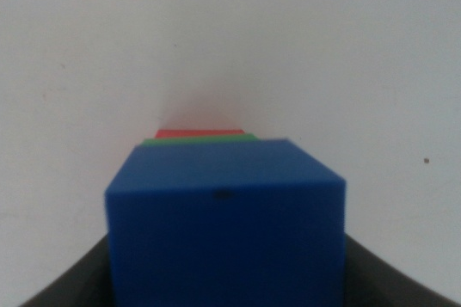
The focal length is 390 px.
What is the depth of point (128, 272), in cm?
8.7
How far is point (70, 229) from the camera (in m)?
0.23
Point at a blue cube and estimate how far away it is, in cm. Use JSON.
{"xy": [225, 220], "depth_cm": 8.5}
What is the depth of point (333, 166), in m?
0.23
